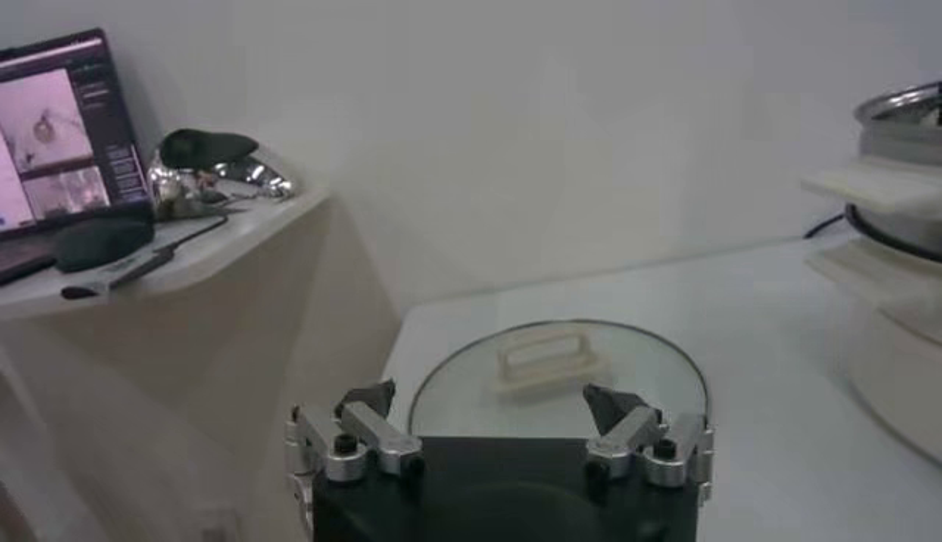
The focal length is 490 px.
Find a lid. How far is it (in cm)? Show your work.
Position in the image: (502, 391)
Edges: (427, 378), (702, 378)
Size in the image = 702 - 427 = 275 px
Actual size ≈ 27.9 cm
Depth = focal length × actual size / size in the image = 490 × 27.9 / 275 = 49.7 cm
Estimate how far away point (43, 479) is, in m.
0.886
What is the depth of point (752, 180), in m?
0.650
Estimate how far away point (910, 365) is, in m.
0.314
